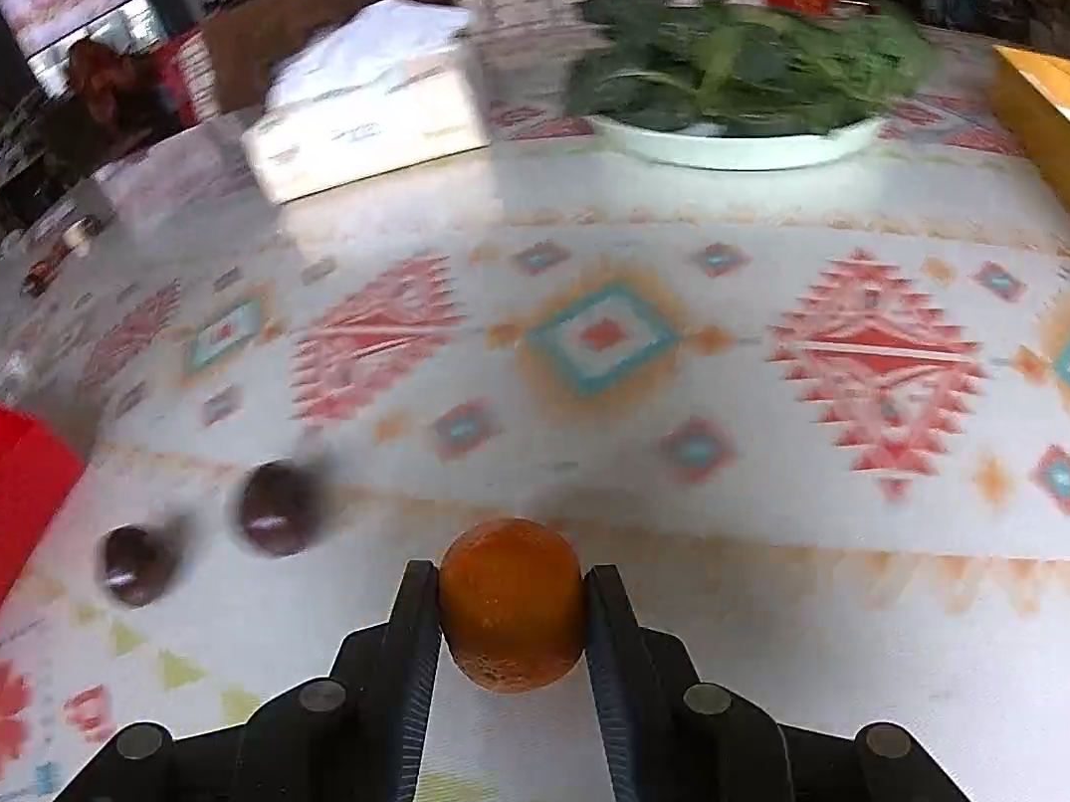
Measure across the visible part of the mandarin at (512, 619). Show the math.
Actual size ≈ 3.4 cm
Edges: (504, 518), (519, 691)
Size in pixels = sqrt((519 - 504)^2 + (691 - 518)^2) = 174 px
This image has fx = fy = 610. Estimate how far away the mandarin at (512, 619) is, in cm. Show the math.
Distance from the camera = focal length * actual size / size in pixels = 610 * 3.4 / 174 = 11.9 cm
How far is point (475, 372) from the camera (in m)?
0.204
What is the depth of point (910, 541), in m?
0.124
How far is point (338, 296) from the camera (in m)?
0.261
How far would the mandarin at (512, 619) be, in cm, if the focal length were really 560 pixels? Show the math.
Distance from the camera = focal length * actual size / size in pixels = 560 * 3.4 / 174 = 10.9 cm
